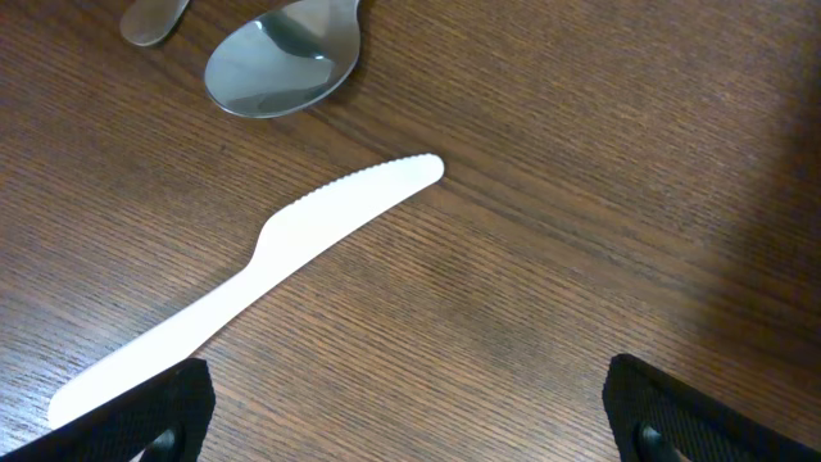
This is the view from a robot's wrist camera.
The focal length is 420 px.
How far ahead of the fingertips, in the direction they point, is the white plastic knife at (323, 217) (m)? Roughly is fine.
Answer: 0.08 m.
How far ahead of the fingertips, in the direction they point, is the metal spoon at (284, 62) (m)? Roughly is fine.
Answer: 0.10 m.
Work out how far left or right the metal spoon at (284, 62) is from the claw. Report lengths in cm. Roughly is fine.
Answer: 5 cm to the left.
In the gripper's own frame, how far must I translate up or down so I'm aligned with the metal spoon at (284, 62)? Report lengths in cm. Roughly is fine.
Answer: 6 cm up.
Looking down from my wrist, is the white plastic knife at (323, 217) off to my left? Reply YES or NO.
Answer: YES.
